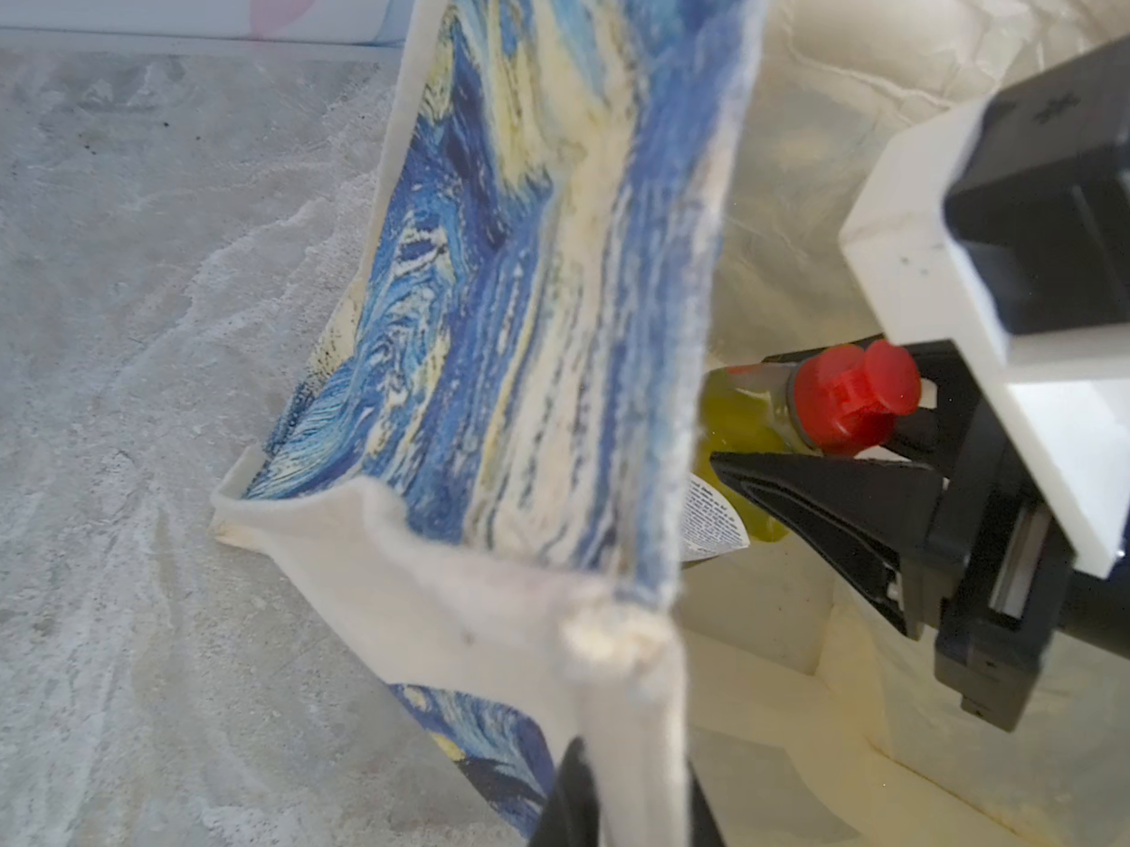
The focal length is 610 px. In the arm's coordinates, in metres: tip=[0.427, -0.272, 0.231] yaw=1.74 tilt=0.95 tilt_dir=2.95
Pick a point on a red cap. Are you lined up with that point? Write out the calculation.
Red cap: at (853, 388)
Spot straight below the gripper: (418, 713)
Offset right in the picture ~ 0.081 m
Offset up in the picture ~ 0.084 m
Picture right, in the arm's axes = (cos(yaw), sin(yaw)) = (cos(1.74), sin(1.74)) = (-0.168, 0.986)
Picture up, in the arm's axes = (-sin(yaw), cos(yaw)) = (-0.986, -0.168)
Move = offset right * picture right + offset up * picture up = 0.081 * (-0.168, 0.986) + 0.084 * (-0.986, -0.168) = (-0.096, 0.066) m
Goal = tip + move = (0.427, -0.272) + (-0.096, 0.066) = (0.331, -0.206) m
Distance to move = sqrt((-0.096)**2 + 0.066**2) = 0.116 m
Lined up (within 0.02 m)? 0.116 >= 0.02, so no
